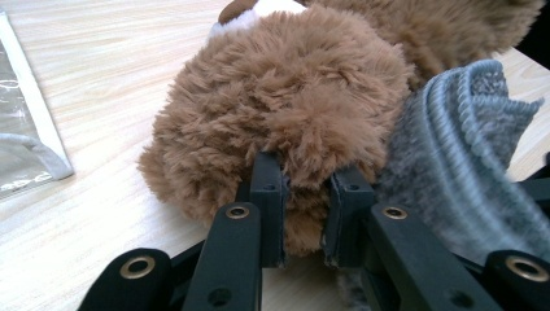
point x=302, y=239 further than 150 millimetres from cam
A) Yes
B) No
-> B)
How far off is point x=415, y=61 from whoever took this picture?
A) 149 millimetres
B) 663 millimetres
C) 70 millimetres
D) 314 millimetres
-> A)
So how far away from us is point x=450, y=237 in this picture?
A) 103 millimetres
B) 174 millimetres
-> A)
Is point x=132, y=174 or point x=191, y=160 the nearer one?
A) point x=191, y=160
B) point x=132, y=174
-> A)
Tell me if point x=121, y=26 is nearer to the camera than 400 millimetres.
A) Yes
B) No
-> A)
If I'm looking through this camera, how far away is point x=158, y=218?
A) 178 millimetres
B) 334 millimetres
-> A)
